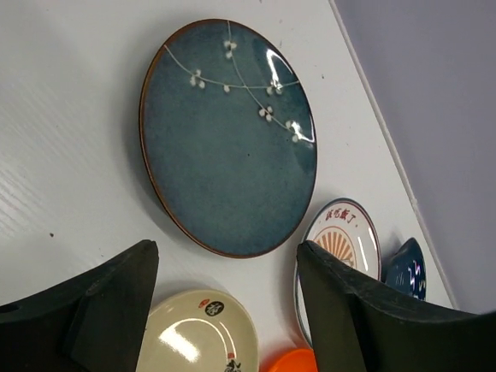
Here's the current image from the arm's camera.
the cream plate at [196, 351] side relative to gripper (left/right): Left
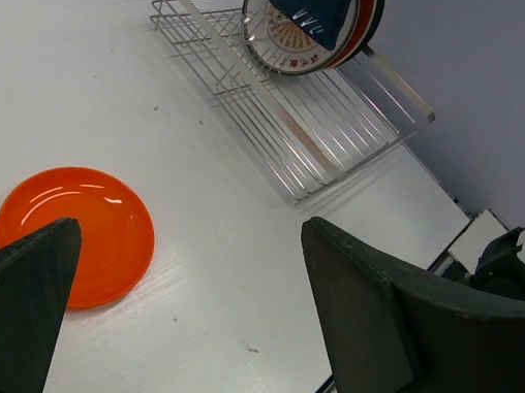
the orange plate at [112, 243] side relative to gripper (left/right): Left
